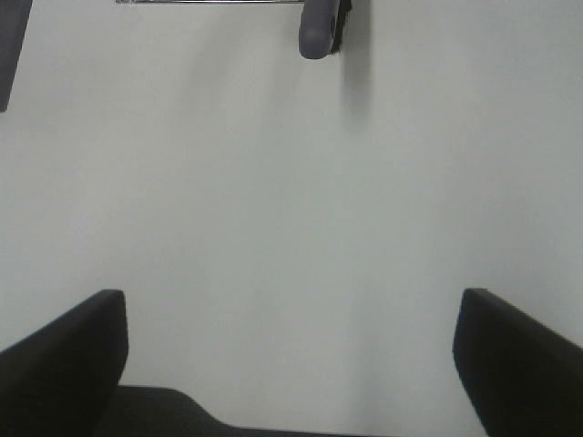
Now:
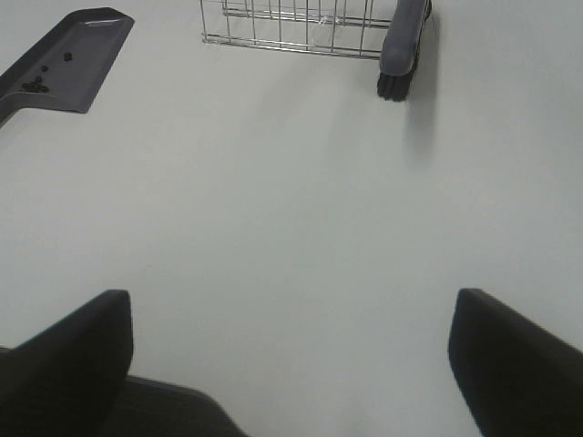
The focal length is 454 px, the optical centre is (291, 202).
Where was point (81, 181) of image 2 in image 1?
[16, 192]
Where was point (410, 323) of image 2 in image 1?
[355, 296]
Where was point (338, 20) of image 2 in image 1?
out of view
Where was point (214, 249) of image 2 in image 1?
[164, 248]
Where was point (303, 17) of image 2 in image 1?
out of view
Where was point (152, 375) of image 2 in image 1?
[124, 382]
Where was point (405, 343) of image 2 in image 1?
[351, 316]
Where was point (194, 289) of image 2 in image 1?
[150, 293]
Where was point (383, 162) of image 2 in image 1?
[321, 128]
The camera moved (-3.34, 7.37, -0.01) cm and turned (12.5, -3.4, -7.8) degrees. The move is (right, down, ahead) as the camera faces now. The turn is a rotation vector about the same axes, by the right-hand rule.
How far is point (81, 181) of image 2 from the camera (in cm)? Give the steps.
Match in image 1: (16, 192)
Lens distortion: small
Without the rotation = (16, 192) rotated by (-12.5, 3.4, 7.8) degrees = (46, 256)
Disparity in y = 256 - 181 = 75 px
Pixels from centre = 256 - 202 = 54 px
Depth = (focal length * move down - pixels from centre * move ahead) / disparity = (454 * 7.37 - 54 * (-0.01)) / 75 = (3345.98 - (-0.54)) / 75 = 3346.52 / 75 = 44.6 cm
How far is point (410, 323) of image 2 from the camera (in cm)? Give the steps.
Match in image 1: (355, 296)
Lens distortion: small
Without the rotation = (355, 296) rotated by (-12.5, 3.4, 7.8) degrees = (367, 418)
Disparity in y = 418 - 323 = 95 px
Pixels from centre = 418 - 202 = 216 px
Depth = (focal length * move down - pixels from centre * move ahead) / disparity = (454 * 7.37 - 216 * (-0.01)) / 95 = (3345.98 - (-2.16)) / 95 = 3348.14 / 95 = 35.2 cm
